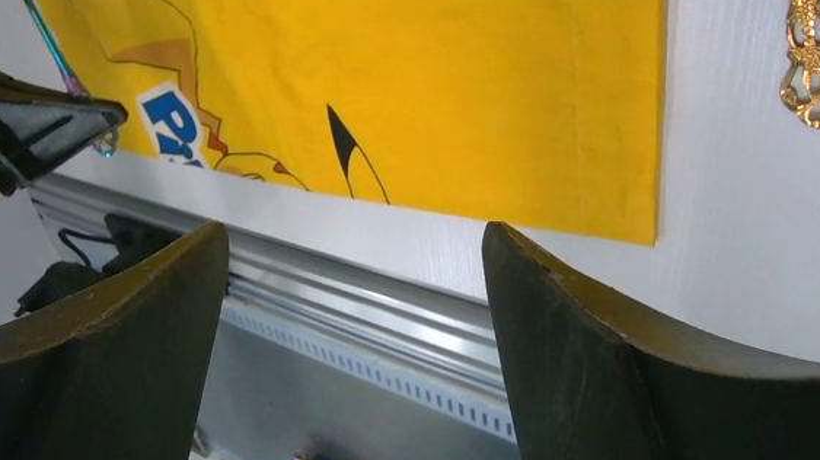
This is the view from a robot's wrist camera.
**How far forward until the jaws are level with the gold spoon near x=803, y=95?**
9.9 cm.

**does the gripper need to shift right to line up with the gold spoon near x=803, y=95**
Yes.

